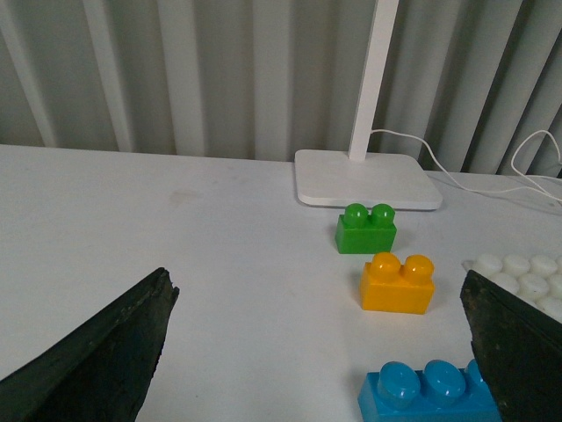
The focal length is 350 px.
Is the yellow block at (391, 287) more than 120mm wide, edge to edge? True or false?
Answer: False
